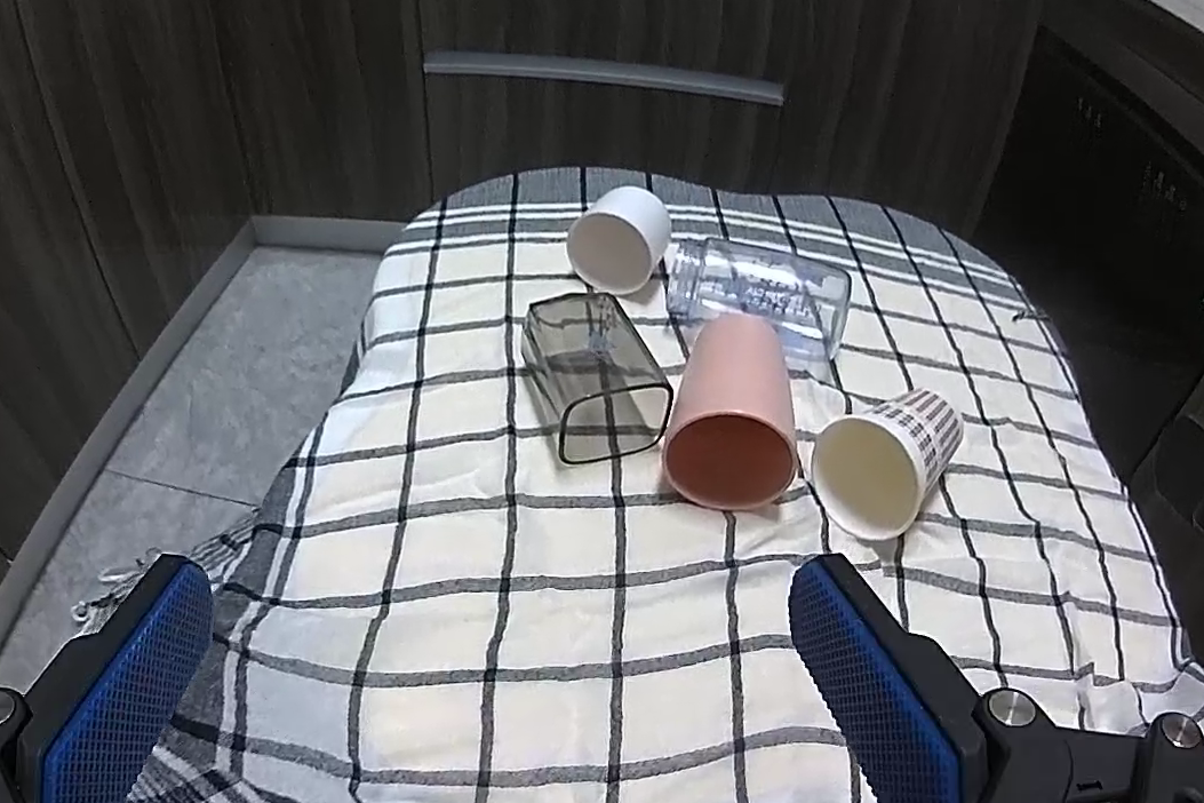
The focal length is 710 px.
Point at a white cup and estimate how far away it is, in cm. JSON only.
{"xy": [620, 238], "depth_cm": 49.7}
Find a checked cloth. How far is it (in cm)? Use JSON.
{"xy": [499, 728], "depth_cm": 29.3}
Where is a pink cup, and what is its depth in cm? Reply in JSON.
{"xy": [727, 454], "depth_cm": 37.4}
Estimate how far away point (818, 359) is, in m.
0.455
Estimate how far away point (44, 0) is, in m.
0.677
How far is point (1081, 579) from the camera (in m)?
0.320
